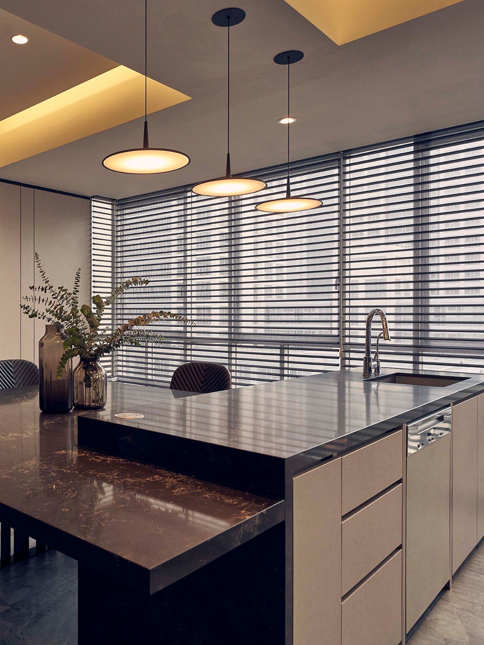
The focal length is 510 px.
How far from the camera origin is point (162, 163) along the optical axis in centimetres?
206

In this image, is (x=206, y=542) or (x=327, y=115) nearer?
(x=206, y=542)

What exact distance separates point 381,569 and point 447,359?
218cm

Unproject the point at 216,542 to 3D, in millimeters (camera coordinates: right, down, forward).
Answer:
(-44, 382, 878)

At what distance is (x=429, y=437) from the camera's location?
1.80 meters

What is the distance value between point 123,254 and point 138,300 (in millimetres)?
568

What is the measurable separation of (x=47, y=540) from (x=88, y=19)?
6.81 ft

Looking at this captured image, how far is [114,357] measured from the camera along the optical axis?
5.59 meters

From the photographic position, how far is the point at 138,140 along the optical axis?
3.59m

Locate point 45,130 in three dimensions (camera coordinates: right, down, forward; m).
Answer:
(-1.52, -1.48, 3.89)

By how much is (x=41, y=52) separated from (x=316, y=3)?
151 cm

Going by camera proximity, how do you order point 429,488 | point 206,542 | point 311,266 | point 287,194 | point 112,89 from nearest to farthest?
point 206,542 < point 429,488 < point 287,194 < point 112,89 < point 311,266

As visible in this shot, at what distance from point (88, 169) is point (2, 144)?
30.2 inches

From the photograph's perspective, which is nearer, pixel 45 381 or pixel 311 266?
pixel 45 381

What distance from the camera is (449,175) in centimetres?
342

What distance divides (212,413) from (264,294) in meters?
2.80

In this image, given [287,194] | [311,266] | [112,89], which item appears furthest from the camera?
[311,266]

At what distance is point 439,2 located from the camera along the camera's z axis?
6.70 ft

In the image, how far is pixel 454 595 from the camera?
2012mm

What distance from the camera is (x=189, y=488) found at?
1.13 m

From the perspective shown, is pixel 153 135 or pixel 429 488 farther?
pixel 153 135

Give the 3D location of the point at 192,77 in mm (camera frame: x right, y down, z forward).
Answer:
(-254, -1269, 2621)

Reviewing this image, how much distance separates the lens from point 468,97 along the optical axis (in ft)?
9.50
